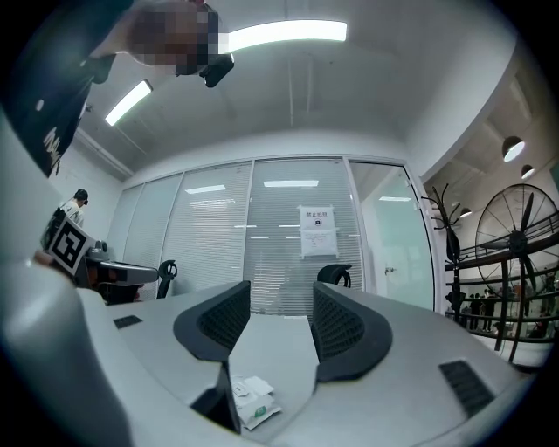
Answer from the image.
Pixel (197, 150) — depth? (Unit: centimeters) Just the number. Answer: 177
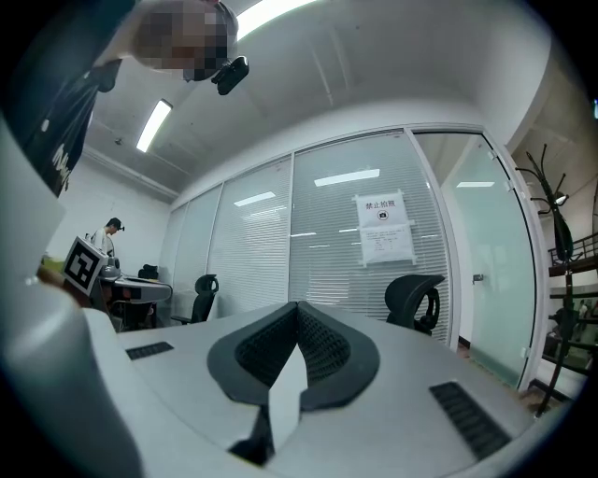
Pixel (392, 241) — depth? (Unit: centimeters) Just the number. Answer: 76
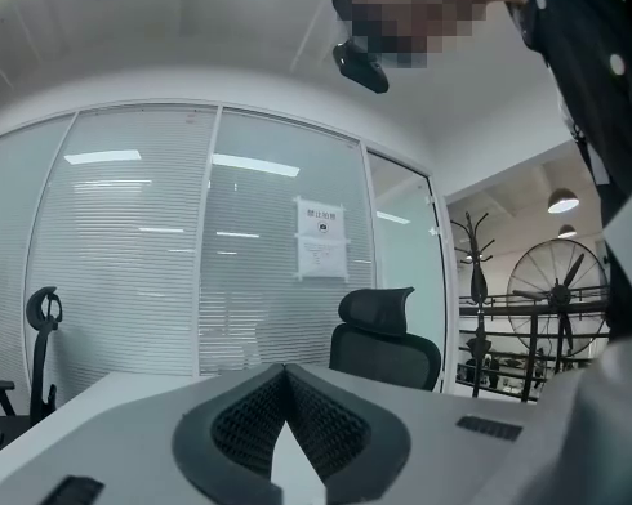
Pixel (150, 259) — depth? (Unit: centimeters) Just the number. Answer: 73
